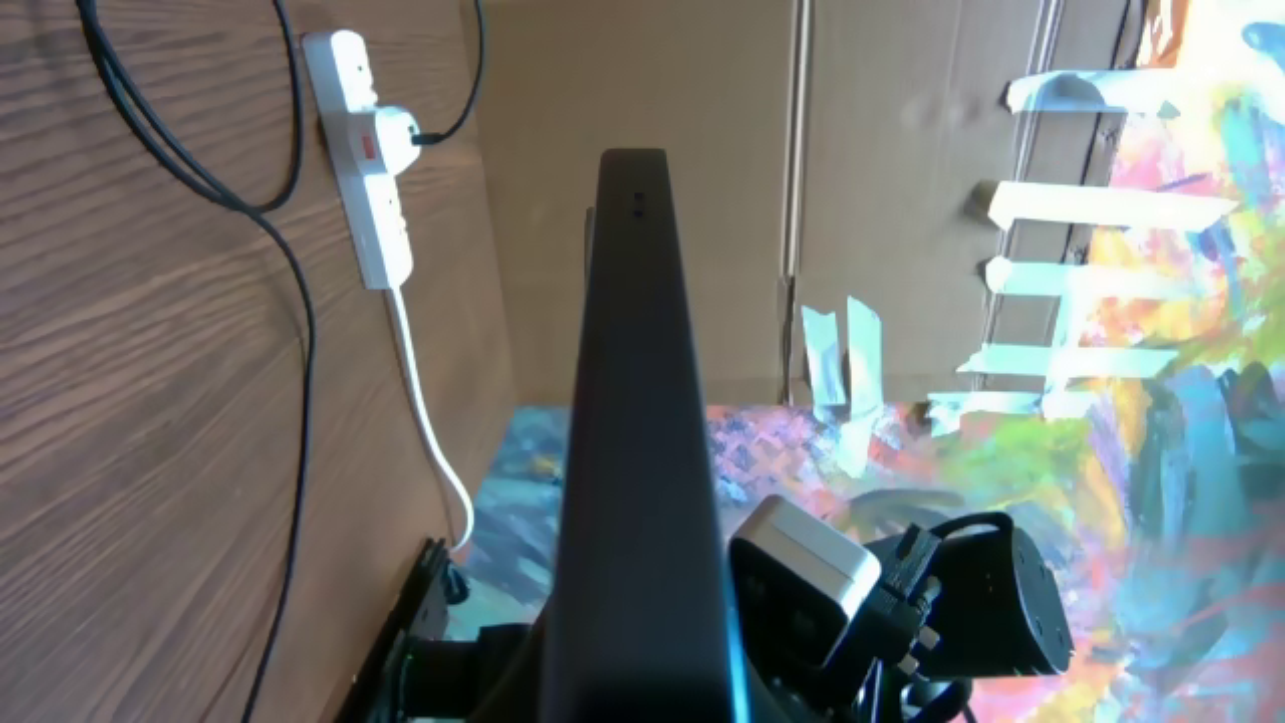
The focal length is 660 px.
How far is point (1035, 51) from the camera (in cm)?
85.5
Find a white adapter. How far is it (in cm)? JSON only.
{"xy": [368, 129], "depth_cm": 50.3}
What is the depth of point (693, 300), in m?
0.99
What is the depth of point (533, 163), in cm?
92.6
